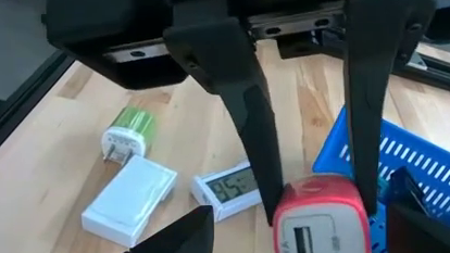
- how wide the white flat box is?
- About 33 millimetres.
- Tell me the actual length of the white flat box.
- About 62 millimetres.
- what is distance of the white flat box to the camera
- About 228 millimetres.
